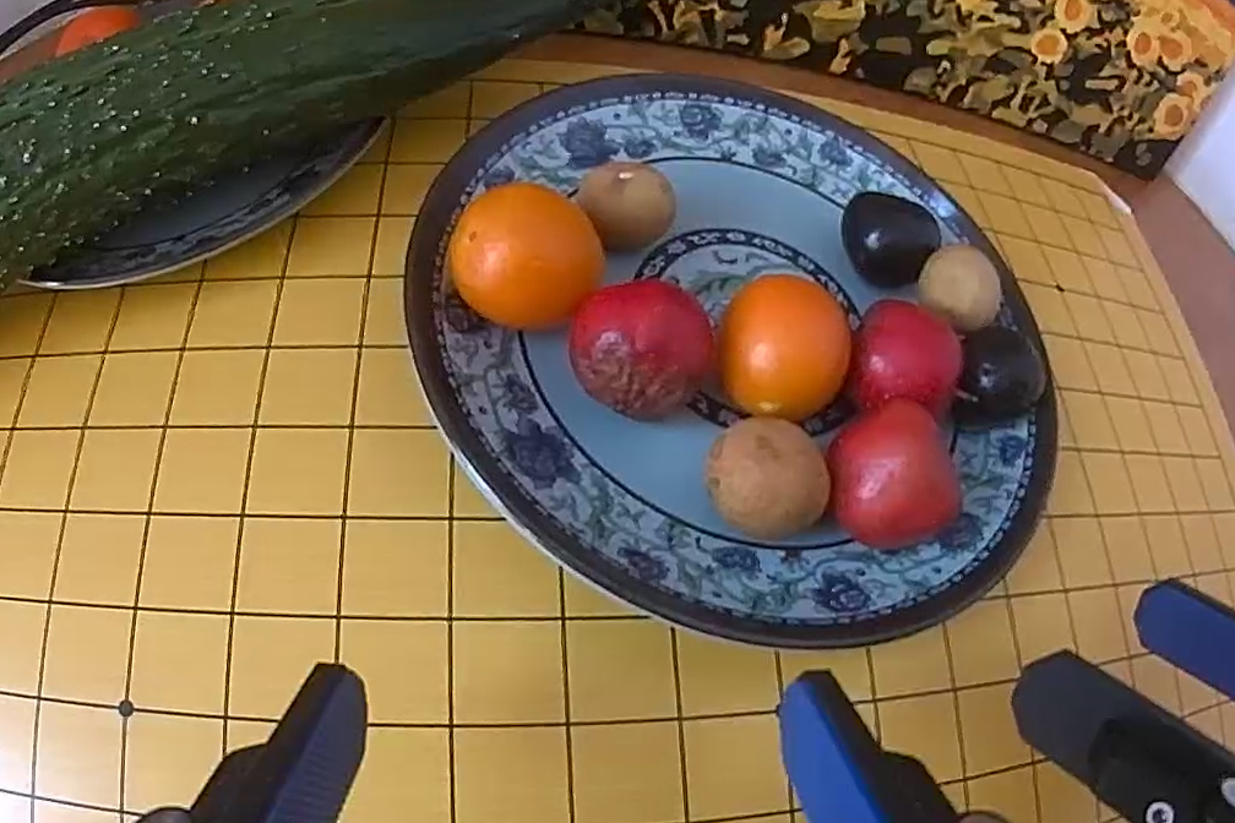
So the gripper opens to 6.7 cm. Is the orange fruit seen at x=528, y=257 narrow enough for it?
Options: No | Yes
Yes

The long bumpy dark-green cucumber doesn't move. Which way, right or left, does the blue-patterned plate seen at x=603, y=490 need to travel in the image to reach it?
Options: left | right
left

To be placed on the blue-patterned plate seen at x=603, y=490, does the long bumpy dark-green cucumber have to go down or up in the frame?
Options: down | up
down

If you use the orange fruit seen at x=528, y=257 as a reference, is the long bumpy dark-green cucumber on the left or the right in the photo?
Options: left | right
left

